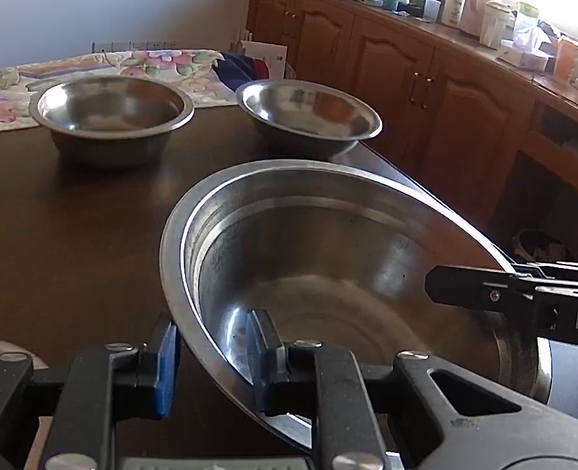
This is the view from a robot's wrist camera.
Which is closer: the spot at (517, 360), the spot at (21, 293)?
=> the spot at (517, 360)
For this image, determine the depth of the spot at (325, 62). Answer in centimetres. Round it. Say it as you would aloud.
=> one hundred eighty-one centimetres
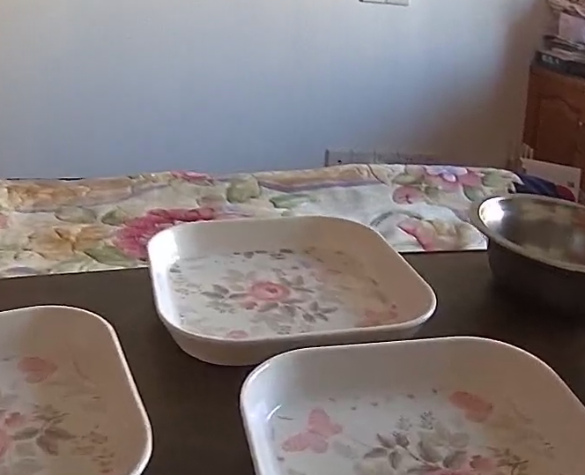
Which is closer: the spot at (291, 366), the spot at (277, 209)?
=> the spot at (291, 366)
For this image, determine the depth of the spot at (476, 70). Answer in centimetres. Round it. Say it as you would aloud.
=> two hundred twenty-two centimetres
